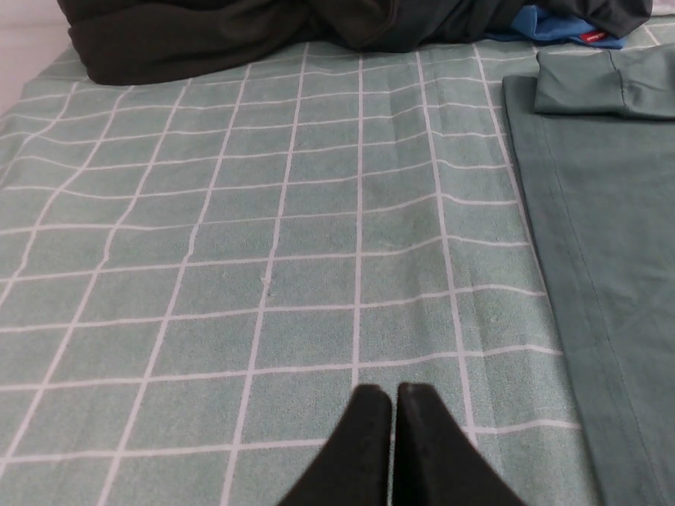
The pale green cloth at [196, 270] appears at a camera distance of 37.0 centimeters.
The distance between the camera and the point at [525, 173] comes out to 40.3 centimeters.
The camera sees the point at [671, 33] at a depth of 53.7 centimeters.
